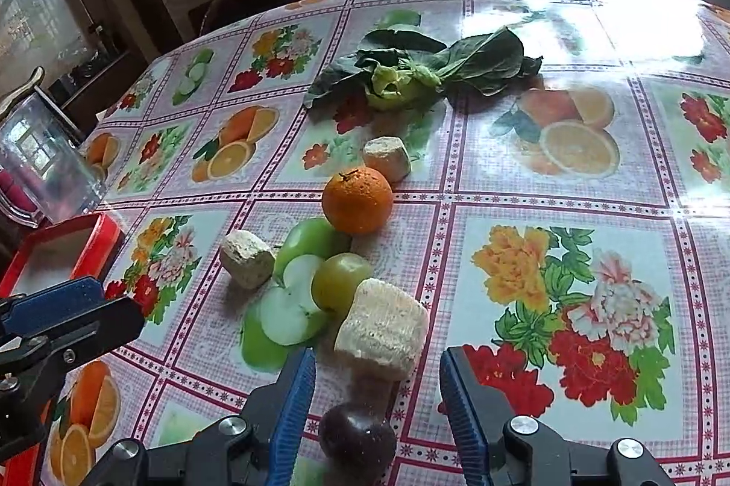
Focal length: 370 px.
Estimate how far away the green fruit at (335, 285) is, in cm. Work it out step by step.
True size ≈ 2.6 cm
Opposite edges: (322, 308), (356, 254)
Size in pixels = √((356 − 322)² + (308 − 254)²) = 64 px
Distance from the camera = focal length × true size ÷ size in pixels = 370 × 2.6 ÷ 64 = 15.0 cm
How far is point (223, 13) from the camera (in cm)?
137.0
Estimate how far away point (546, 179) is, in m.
0.175
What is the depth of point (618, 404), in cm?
10.6
